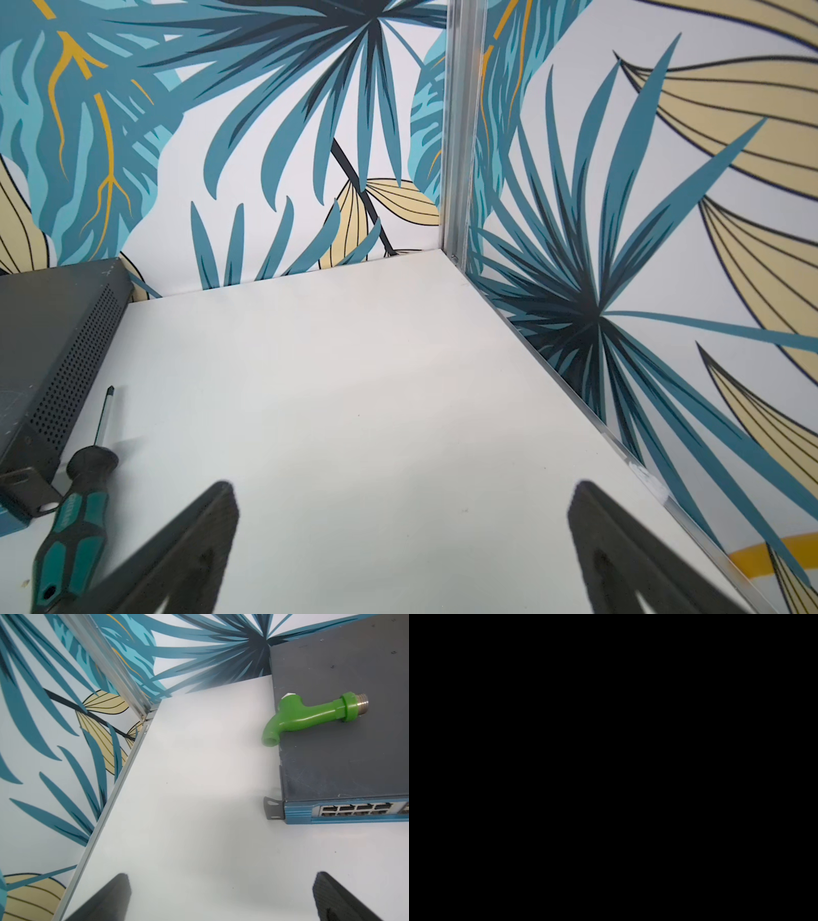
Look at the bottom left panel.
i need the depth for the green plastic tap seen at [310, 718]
approximately 0.194 metres
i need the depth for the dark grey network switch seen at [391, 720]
approximately 0.175 metres
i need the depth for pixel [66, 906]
approximately 0.261 metres
